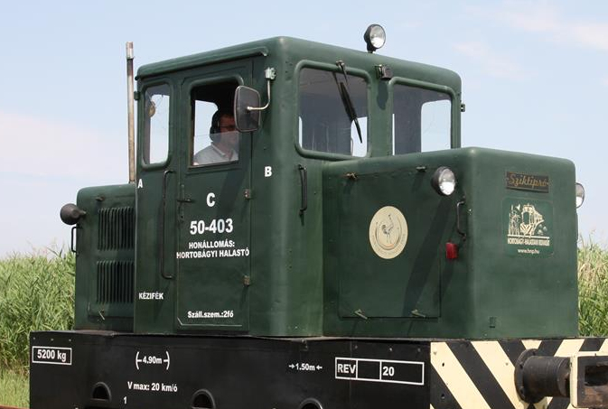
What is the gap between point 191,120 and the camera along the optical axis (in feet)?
25.5

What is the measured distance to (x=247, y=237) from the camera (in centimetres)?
727

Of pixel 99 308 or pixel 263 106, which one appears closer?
pixel 263 106

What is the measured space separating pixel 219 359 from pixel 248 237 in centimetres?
88

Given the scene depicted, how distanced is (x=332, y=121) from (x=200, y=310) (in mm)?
1634

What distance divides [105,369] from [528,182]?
362 cm

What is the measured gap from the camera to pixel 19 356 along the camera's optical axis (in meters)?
14.5

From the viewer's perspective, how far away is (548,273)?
6.92m

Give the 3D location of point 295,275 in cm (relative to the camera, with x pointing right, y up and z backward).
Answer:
(-5, -47, -710)

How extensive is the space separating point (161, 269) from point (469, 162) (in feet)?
8.65

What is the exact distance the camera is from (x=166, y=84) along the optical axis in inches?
313

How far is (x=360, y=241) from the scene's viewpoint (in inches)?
276

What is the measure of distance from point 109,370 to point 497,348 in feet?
10.7

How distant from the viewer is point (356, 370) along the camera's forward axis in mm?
6482

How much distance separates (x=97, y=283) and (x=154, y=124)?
1661 mm

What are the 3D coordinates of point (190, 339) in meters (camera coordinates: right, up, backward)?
(-0.81, -0.95, -7.61)

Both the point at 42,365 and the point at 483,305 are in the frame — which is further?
the point at 42,365

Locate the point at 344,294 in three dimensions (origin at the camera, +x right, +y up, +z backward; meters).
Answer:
(0.27, -0.60, -7.08)

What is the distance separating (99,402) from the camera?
827 cm

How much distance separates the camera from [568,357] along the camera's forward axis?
643 centimetres
